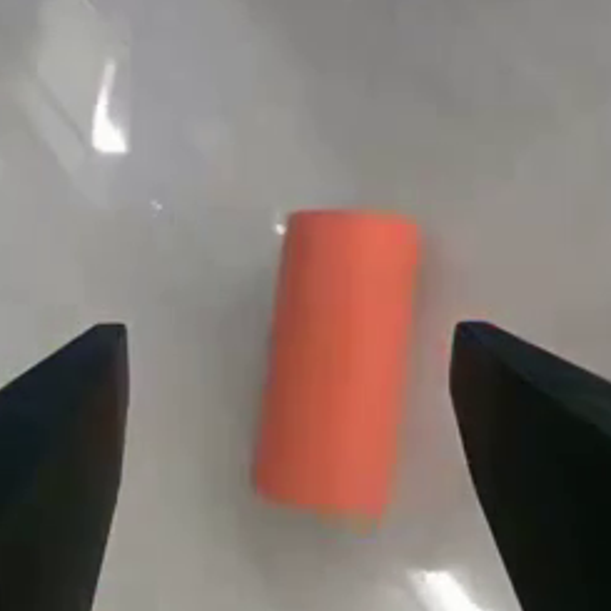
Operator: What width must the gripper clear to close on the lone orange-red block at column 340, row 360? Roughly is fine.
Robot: 3 centimetres
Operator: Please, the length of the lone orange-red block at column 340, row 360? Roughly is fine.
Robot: 6 centimetres
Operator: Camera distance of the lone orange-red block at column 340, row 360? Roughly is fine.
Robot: 17 centimetres
